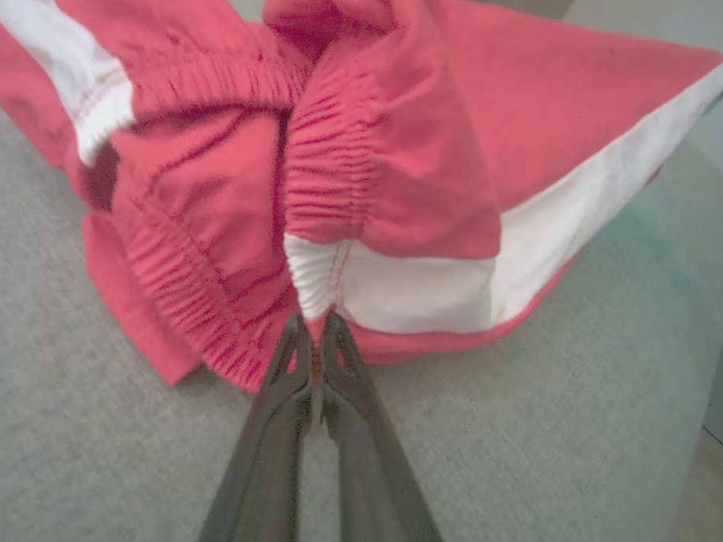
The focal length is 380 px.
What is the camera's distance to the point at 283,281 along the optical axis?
0.107m

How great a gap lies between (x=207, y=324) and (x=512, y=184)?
0.391ft

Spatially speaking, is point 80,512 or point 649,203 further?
point 649,203

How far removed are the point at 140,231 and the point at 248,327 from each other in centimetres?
3.8

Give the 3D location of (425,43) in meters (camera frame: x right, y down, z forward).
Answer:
(0.014, -0.051, 0.089)

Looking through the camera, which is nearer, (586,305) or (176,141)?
(176,141)

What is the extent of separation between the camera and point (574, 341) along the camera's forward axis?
19.6 cm

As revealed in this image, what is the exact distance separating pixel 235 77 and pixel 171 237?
0.153ft

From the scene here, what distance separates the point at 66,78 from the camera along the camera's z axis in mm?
103

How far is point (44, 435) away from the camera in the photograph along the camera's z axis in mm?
90

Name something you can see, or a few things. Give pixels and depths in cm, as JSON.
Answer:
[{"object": "gathered waistband", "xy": [323, 173], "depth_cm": 9.4}]

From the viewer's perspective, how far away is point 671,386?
0.706 ft

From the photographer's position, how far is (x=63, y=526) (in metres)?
0.081

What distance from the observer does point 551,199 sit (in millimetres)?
157

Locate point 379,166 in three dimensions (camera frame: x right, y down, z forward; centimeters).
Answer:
(0.4, -2.5, 9.4)

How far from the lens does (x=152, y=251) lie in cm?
9.3

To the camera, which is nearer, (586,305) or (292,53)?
(292,53)

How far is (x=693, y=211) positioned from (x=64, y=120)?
1.456 feet
